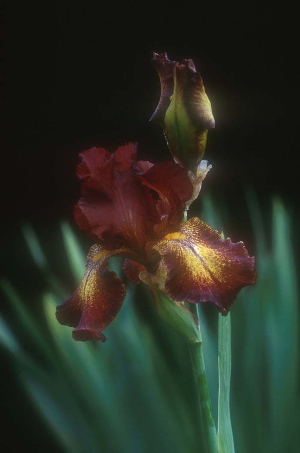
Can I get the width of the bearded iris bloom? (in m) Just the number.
0.133
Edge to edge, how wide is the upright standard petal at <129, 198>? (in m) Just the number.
0.070
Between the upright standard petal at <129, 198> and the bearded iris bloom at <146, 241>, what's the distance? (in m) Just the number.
0.031
